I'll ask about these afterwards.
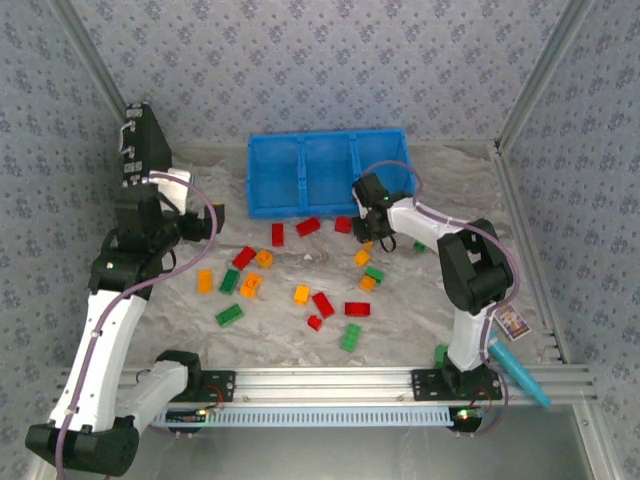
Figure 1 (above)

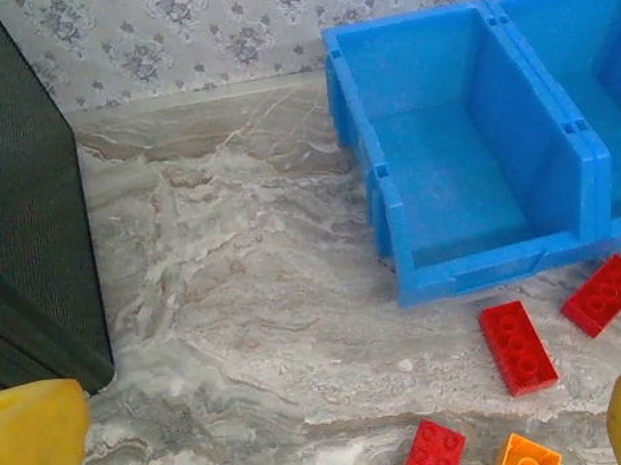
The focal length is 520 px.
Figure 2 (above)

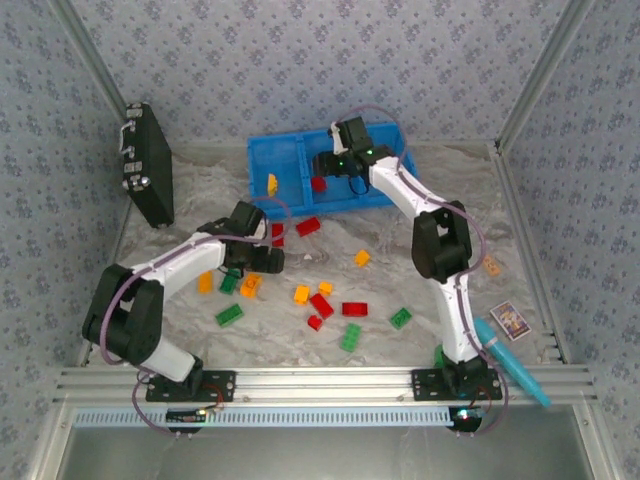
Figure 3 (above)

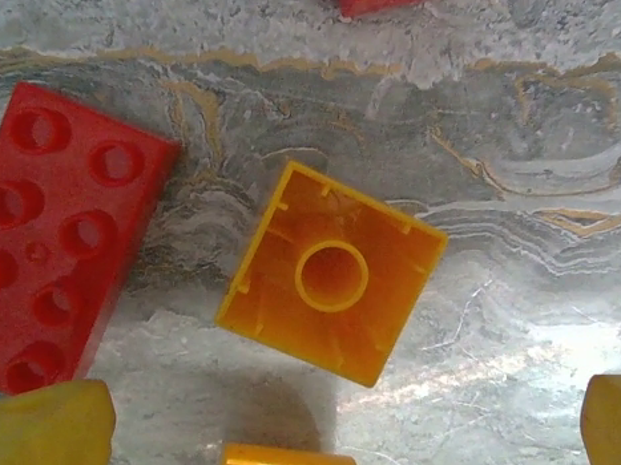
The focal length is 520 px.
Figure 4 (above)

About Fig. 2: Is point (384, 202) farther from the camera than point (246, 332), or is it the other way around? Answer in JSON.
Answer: {"answer": "point (246, 332)"}
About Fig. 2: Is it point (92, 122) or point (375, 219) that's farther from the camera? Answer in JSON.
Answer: {"answer": "point (92, 122)"}
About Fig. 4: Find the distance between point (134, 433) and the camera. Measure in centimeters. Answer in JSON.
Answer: {"answer_cm": 14.0}
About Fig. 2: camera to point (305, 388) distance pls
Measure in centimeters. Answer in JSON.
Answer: {"answer_cm": 40.0}
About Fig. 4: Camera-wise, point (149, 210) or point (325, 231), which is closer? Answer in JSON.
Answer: {"answer": "point (325, 231)"}
